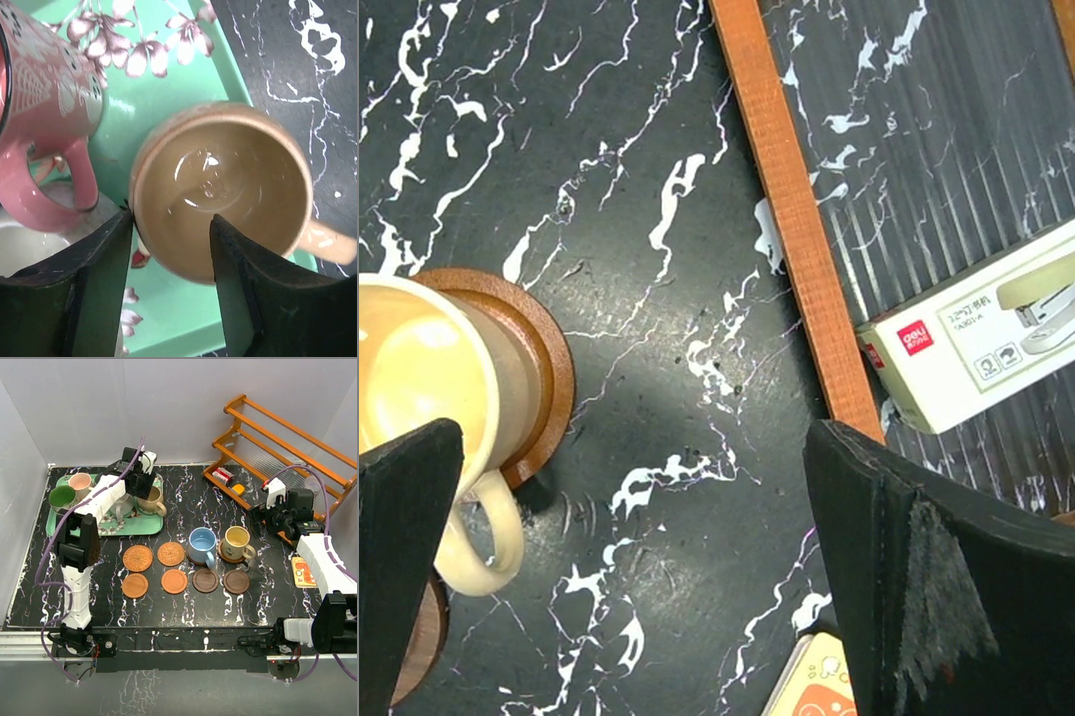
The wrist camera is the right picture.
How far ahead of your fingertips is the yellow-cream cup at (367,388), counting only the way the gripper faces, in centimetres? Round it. 6 centimetres
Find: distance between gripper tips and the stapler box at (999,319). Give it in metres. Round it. 0.19 metres
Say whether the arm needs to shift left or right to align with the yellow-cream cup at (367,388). Left
